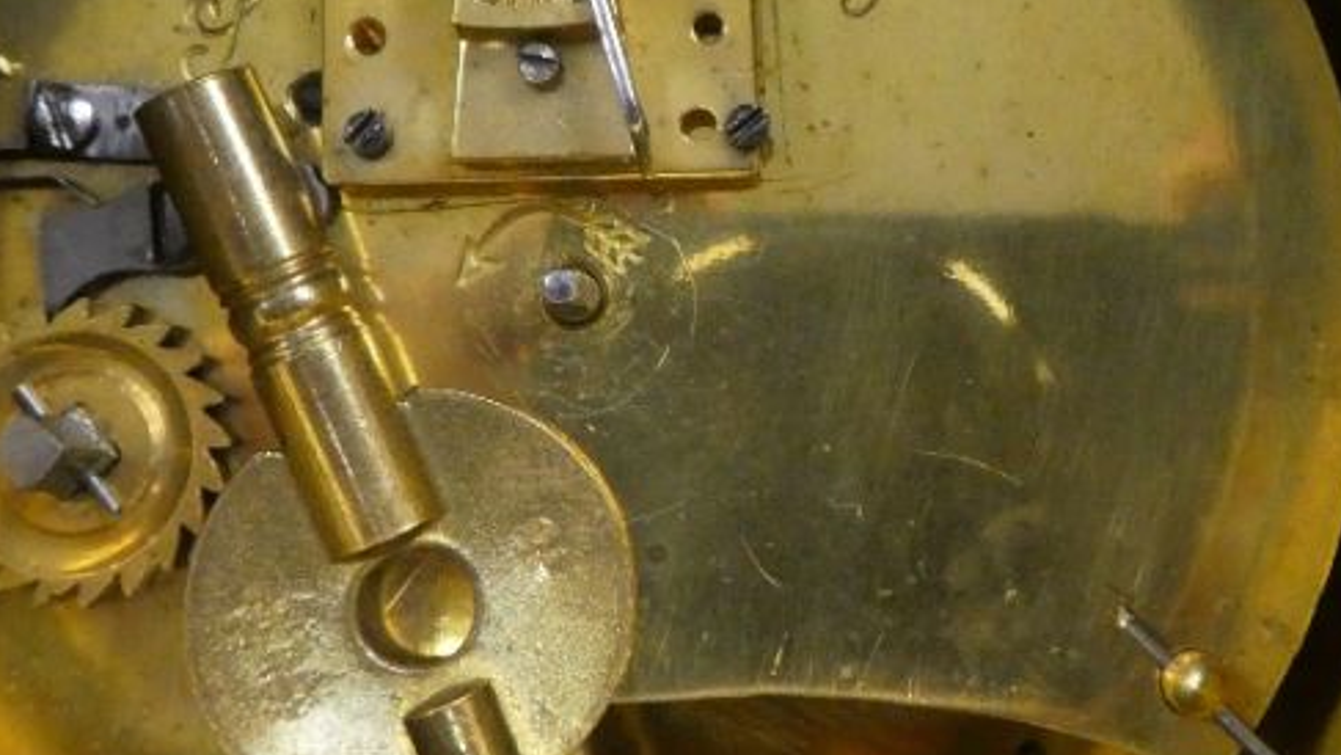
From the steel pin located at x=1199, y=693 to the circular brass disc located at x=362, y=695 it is 43mm.
